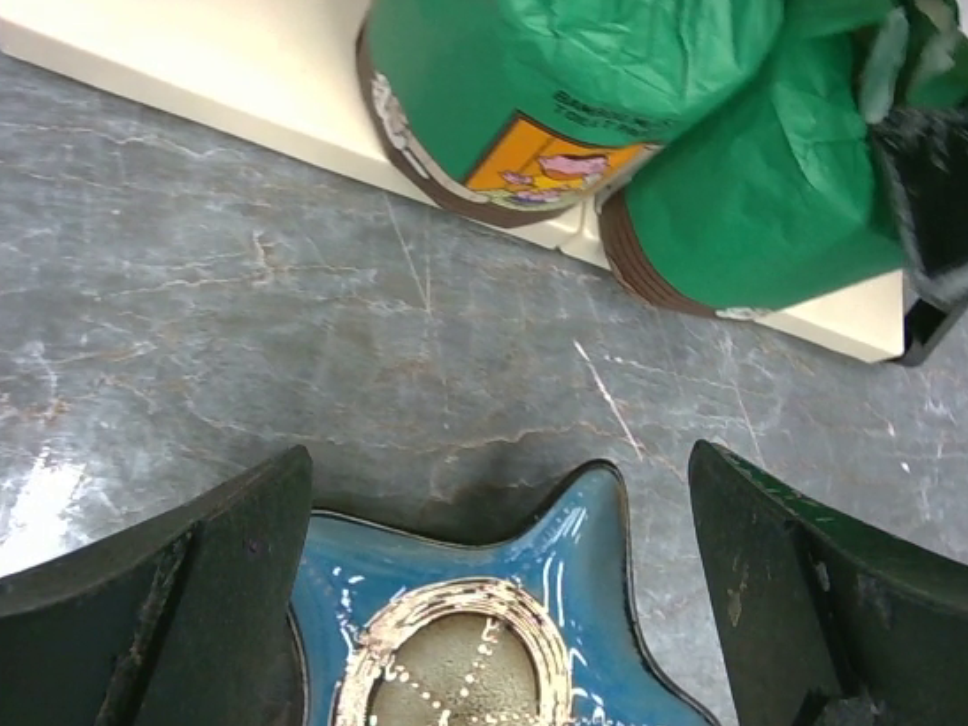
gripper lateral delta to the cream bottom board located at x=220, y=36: 105 millimetres to the left
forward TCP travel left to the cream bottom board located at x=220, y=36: 179 millimetres
